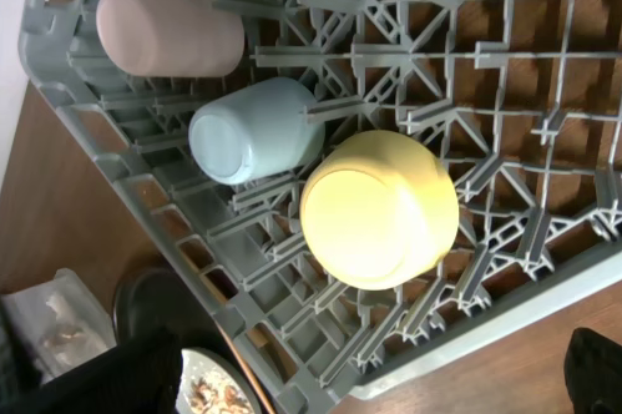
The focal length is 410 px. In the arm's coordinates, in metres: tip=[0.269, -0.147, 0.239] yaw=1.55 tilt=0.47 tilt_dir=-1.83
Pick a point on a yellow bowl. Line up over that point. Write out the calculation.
Yellow bowl: at (379, 201)
Spot straight below the gripper: (517, 154)
Gap right in the picture ~ -0.071 m
Gap up in the picture ~ -0.021 m
Picture right, in the arm's axes = (cos(yaw), sin(yaw)) = (cos(1.55), sin(1.55)) = (0.021, 1.000)
Picture up, in the arm's axes = (-sin(yaw), cos(yaw)) = (-1.000, 0.021)
Move = gap right * picture right + gap up * picture up = -0.071 * (0.021, 1.000) + (-0.021) * (-1.000, 0.021) = (0.020, -0.071) m
Goal = tip + move = (0.269, -0.147) + (0.020, -0.071) = (0.289, -0.218) m
Distance to move = sqrt(0.020**2 + (-0.071)**2) = 0.074 m
Lined up to begin with (within 0.02 m)? 0.074 >= 0.02, so no
